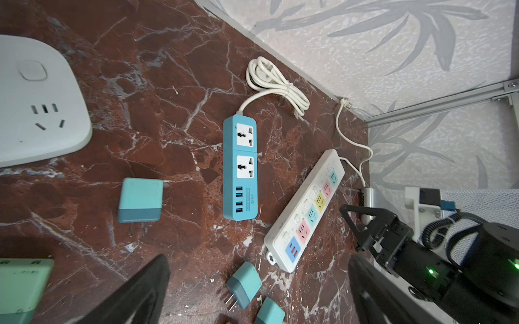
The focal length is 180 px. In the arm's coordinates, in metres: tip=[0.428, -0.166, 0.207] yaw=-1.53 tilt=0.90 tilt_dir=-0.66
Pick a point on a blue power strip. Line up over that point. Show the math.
Blue power strip: at (240, 147)
Going straight down, the gripper lands at: (163, 223)
Error right in the picture ≈ 0.098 m
Error up in the picture ≈ 0.105 m
Picture right, in the arm's axes = (cos(yaw), sin(yaw)) = (cos(-1.53), sin(-1.53)) = (0.041, -0.999)
Picture up, in the arm's axes = (-sin(yaw), cos(yaw)) = (0.999, 0.041)
Move = error right × picture right + error up × picture up = 0.098 × (0.041, -0.999) + 0.105 × (0.999, 0.041) = (0.109, -0.094) m
New position = tip + move = (0.428, -0.166) + (0.109, -0.094) = (0.537, -0.260) m
Length of the move = √(0.109² + (-0.094)²) = 0.144 m
Already lined up (within 0.02 m)? 0.144 ≥ 0.02, so no
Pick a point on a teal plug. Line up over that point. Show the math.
Teal plug: at (244, 284)
Going straight down, the gripper lands at: (163, 223)
Error right in the picture ≈ 0.115 m
Error up in the picture ≈ -0.092 m
Picture right, in the arm's axes = (cos(yaw), sin(yaw)) = (cos(-1.53), sin(-1.53)) = (0.041, -0.999)
Picture up, in the arm's axes = (-sin(yaw), cos(yaw)) = (0.999, 0.041)
Move = error right × picture right + error up × picture up = 0.115 × (0.041, -0.999) + (-0.092) × (0.999, 0.041) = (-0.087, -0.119) m
New position = tip + move = (0.428, -0.166) + (-0.087, -0.119) = (0.341, -0.285) m
Length of the move = √((-0.087)² + (-0.119)²) = 0.147 m
Already lined up (within 0.02 m)? 0.147 ≥ 0.02, so no
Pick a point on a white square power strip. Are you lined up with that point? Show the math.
White square power strip: at (289, 235)
Going straight down, the gripper lands at: (163, 223)
Error right in the picture ≈ 0.217 m
Error up in the picture ≈ -0.037 m
Picture right, in the arm's axes = (cos(yaw), sin(yaw)) = (cos(-1.53), sin(-1.53)) = (0.041, -0.999)
Picture up, in the arm's axes = (-sin(yaw), cos(yaw)) = (0.999, 0.041)
Move = error right × picture right + error up × picture up = 0.217 × (0.041, -0.999) + (-0.037) × (0.999, 0.041) = (-0.028, -0.218) m
New position = tip + move = (0.428, -0.166) + (-0.028, -0.218) = (0.400, -0.384) m
Length of the move = √((-0.028)² + (-0.218)²) = 0.220 m
Lined up (within 0.02 m)? 0.220 ≥ 0.02, so no
